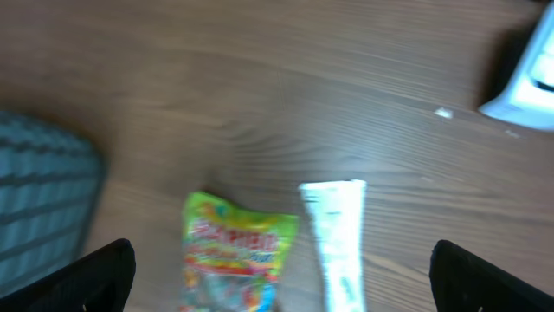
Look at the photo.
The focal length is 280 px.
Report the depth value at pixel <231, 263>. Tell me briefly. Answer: Somewhere near 34.9 cm.
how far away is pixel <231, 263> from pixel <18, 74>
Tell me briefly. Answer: The distance is about 41.0 cm.
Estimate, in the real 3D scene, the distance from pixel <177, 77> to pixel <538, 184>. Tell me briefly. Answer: The distance is about 49.7 cm.
